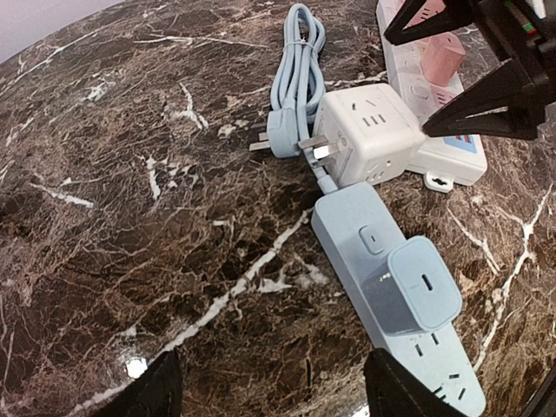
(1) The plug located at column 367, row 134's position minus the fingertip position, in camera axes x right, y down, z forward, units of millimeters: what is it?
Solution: [55, -99, 75]
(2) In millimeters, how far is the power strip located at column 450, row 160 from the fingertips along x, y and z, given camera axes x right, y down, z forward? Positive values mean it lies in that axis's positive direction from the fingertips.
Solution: [136, -92, 106]
